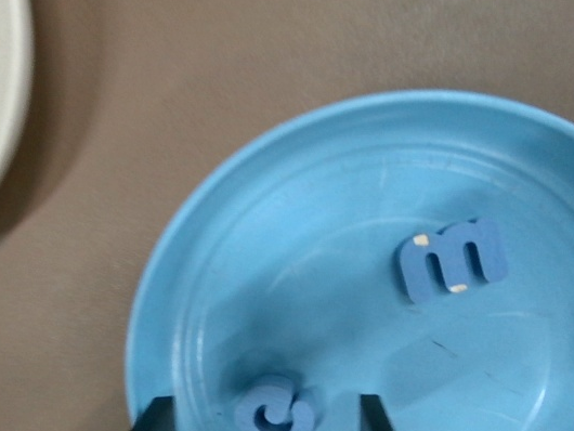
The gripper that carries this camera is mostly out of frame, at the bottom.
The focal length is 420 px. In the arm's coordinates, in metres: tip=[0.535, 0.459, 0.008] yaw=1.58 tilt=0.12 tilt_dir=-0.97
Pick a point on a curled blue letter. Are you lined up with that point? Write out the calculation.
Curled blue letter: pixel (275, 412)
Where the gripper would land: (266, 409)
Error right in the image ≈ 0.004 m
Error up in the image ≈ -0.001 m
Image right, in the arm's axes = (cos(yaw), sin(yaw)) = (cos(1.58), sin(1.58)) = (-0.009, 1.000)
Image up, in the arm's axes = (-sin(yaw), cos(yaw)) = (-1.000, -0.009)
Move = error right × image right + error up × image up = 0.004 × (-0.009, 1.000) + (-0.001) × (-1.000, -0.009) = (0.001, 0.004) m
Goal = tip + move = (0.535, 0.459) + (0.001, 0.004) = (0.536, 0.463) m
Length of the move = √(0.001² + 0.004²) = 0.004 m
Lined up (within 0.02 m)? 0.004 < 0.02, so yes
